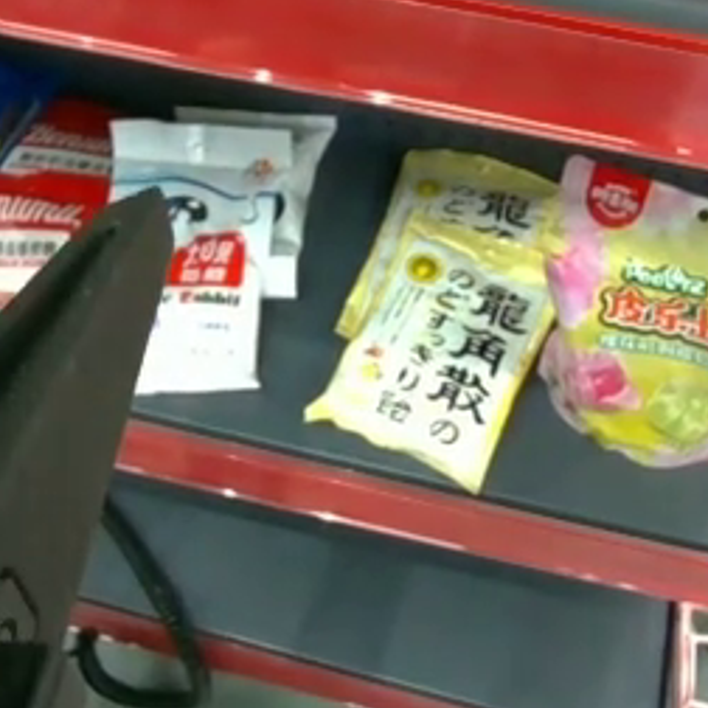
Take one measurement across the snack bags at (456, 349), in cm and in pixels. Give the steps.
True size ≈ 11.9 cm
Edges: (372, 312), (523, 379)
Apparent size = sqrt((523 - 372)^2 + (379 - 312)^2) = 165 px
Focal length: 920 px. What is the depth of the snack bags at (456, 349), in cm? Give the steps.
Distance = focal length * true size / apparent size = 920 * 11.9 / 165 = 66.4 cm
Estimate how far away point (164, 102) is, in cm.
82.7
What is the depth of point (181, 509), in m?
1.013
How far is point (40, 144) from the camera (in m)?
0.773
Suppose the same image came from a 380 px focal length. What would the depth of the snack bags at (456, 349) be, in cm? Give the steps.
Distance = focal length * true size / apparent size = 380 * 11.9 / 165 = 27.4 cm
